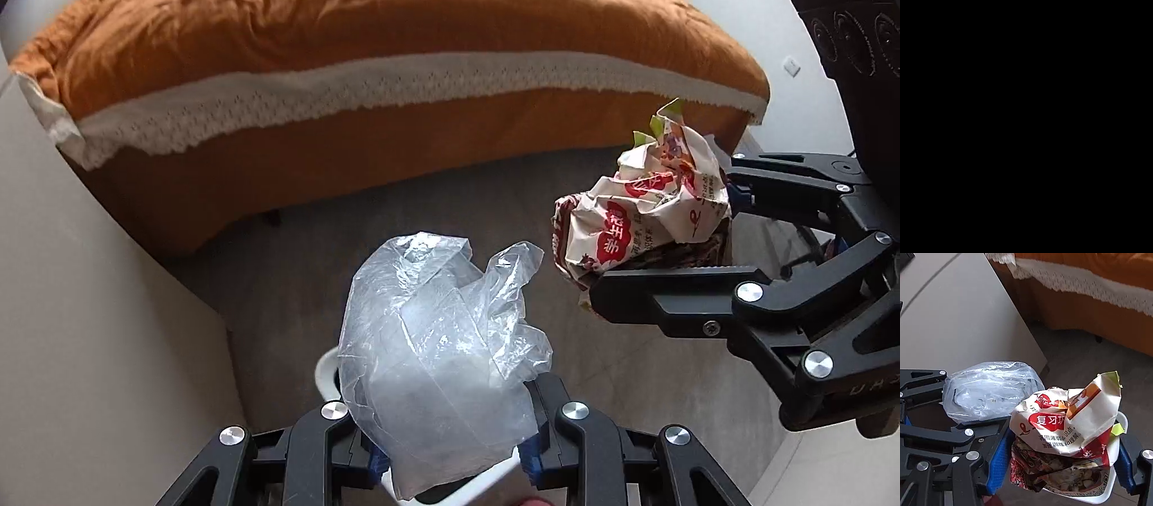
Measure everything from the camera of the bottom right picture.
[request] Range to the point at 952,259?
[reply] Estimated at 28 centimeters.
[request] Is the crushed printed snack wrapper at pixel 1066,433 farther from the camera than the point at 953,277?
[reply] no
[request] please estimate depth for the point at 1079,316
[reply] It's about 58 centimeters away.
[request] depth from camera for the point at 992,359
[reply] The camera is 49 centimeters from the point at 992,359.
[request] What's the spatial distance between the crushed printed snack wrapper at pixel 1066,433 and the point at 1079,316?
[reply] Roughly 58 centimeters.
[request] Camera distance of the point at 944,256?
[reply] Maybe 27 centimeters.
